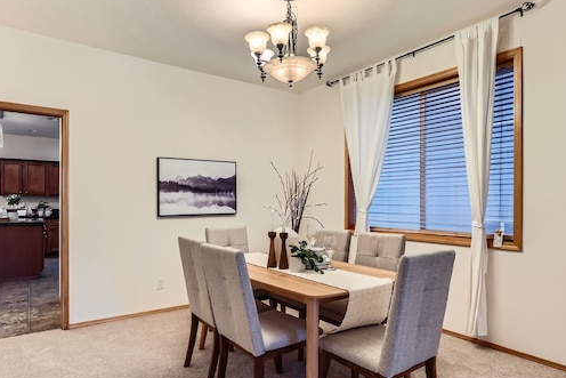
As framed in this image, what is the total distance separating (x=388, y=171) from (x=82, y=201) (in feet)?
10.1

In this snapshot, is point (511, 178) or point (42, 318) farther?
point (42, 318)

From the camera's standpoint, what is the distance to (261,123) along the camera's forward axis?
4874mm

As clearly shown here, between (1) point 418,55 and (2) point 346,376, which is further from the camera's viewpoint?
(1) point 418,55

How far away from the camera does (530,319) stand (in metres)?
2.79

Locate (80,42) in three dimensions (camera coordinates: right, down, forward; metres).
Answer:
(-1.87, -1.35, 3.62)

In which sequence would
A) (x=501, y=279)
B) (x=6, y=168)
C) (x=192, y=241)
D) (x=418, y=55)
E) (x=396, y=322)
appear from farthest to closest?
(x=6, y=168) → (x=418, y=55) → (x=501, y=279) → (x=192, y=241) → (x=396, y=322)

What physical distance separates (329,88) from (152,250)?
2.78 metres

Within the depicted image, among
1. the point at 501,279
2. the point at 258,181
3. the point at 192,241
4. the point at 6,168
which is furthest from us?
the point at 6,168

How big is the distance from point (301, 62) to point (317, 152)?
2223 mm

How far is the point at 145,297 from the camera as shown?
3937 millimetres

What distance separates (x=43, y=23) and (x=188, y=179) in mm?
1869

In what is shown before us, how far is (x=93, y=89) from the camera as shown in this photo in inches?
146

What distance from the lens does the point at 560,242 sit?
2.65m

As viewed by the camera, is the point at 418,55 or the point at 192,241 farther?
the point at 418,55

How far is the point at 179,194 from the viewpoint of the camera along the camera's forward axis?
4.20 metres

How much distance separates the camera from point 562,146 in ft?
8.76

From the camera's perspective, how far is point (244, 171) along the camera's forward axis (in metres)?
4.71

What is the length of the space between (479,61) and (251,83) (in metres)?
2.62

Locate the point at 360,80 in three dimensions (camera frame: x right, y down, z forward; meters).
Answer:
(0.83, -1.17, 4.16)

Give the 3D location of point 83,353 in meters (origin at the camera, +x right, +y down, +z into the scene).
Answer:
(-1.55, 1.28, 2.92)

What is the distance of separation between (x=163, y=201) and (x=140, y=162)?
466 millimetres

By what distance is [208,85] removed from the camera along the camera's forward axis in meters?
4.45
